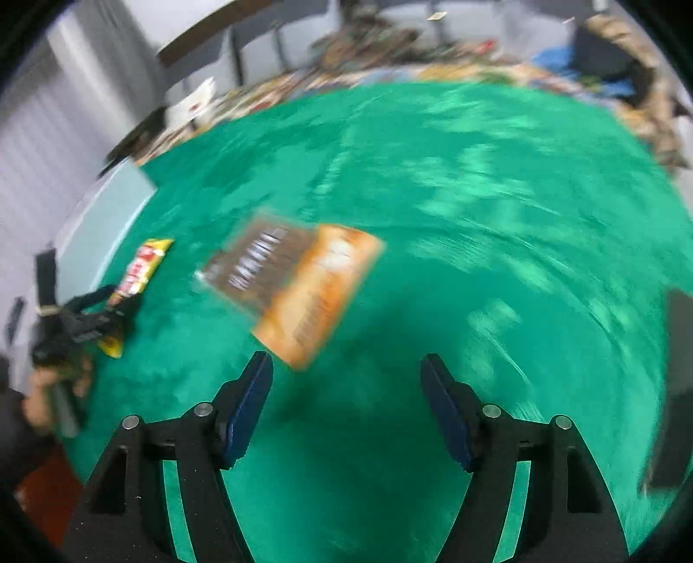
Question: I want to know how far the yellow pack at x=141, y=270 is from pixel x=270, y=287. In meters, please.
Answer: about 0.225 m

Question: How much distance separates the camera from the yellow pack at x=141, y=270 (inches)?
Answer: about 11.1 in

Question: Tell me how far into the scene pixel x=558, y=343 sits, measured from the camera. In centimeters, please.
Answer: about 11.8 cm

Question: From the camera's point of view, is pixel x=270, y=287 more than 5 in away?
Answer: yes

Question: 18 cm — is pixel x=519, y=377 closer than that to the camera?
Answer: yes

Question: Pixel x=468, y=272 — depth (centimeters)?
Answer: about 16.1 cm

